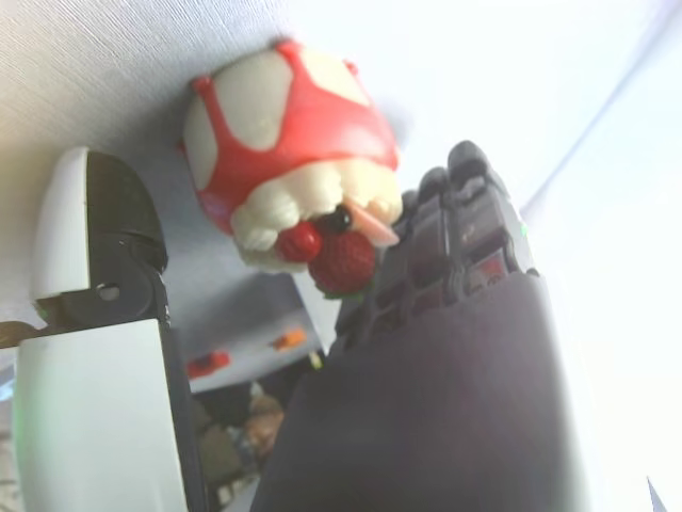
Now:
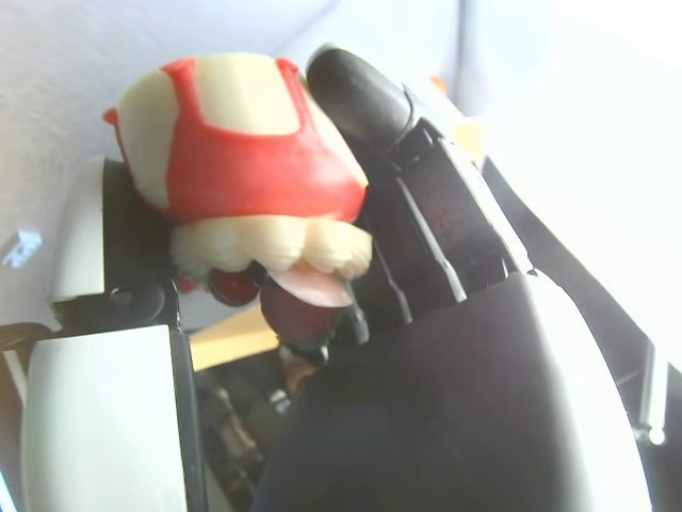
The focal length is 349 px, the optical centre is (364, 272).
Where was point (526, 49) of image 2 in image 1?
[621, 227]
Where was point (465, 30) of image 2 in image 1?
[553, 182]
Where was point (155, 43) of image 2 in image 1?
hidden
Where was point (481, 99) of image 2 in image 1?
[545, 241]
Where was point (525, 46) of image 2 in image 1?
[621, 224]
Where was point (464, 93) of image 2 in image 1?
[527, 228]
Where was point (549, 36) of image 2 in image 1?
[653, 229]
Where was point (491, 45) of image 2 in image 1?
[579, 206]
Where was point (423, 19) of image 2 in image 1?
[523, 176]
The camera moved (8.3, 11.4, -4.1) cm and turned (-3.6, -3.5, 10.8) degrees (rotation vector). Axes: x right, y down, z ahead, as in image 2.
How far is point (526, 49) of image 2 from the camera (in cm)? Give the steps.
Same point in image 1: (621, 227)
Lens distortion: small
With the camera's turn undone = (621, 227) rotated by (3.6, 3.5, -10.8) degrees = (643, 149)
Shift in x = 643 − 526 = 117 px
Pixels from centre = 643 − 364 = 279 px
Depth = (focal length × move right − pixels from centre × move ahead) / shift = (349 × 8.3 − 279 × (-4.1)) / 117 = (2896.7 − (-1143.9)) / 117 = 4040.6 / 117 = 34.5 cm
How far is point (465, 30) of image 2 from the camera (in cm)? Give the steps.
Same point in image 1: (553, 182)
Lens distortion: small
With the camera's turn undone = (553, 182) rotated by (3.6, 3.5, -10.8) degrees = (562, 117)
Shift in x = 562 − 465 = 97 px
Pixels from centre = 562 − 364 = 198 px
Depth = (focal length × move right − pixels from centre × move ahead) / shift = (349 × 8.3 − 198 × (-4.1)) / 97 = (2896.7 − (-811.8)) / 97 = 3708.5 / 97 = 38.2 cm
